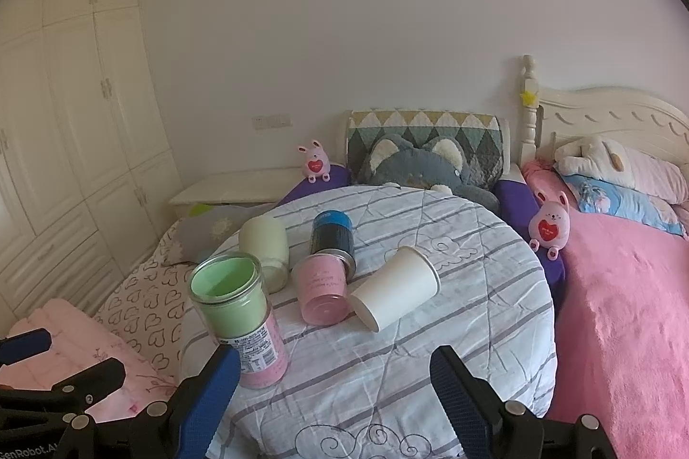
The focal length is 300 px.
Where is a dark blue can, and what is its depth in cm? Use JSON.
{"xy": [333, 234], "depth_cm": 40.3}
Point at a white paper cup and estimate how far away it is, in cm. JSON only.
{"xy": [394, 287], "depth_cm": 31.3}
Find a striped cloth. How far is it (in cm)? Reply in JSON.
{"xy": [458, 327], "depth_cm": 31.2}
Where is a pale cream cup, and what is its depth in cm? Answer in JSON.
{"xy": [265, 251], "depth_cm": 38.9}
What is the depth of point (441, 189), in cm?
96.7
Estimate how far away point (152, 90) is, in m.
1.51
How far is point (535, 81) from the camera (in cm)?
80.4
